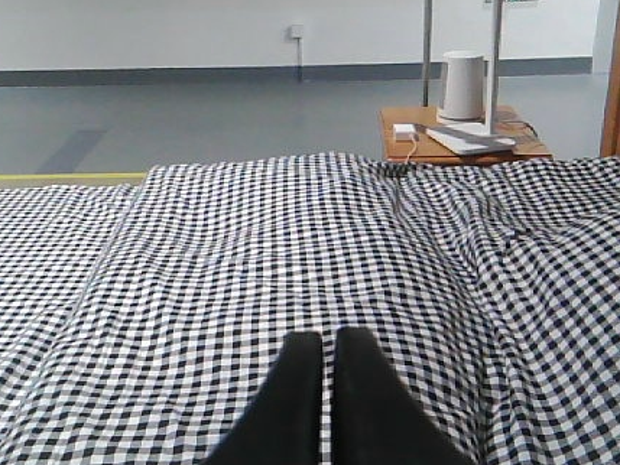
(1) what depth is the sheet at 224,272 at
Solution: 1.027 m
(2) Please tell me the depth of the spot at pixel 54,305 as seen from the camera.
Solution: 1.103 m
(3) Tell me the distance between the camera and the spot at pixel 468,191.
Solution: 1.348 m
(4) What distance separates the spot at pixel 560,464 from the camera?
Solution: 0.725 m
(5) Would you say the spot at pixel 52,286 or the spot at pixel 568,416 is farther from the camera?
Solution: the spot at pixel 52,286
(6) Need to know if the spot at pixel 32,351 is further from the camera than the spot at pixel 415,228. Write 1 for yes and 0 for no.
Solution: 0
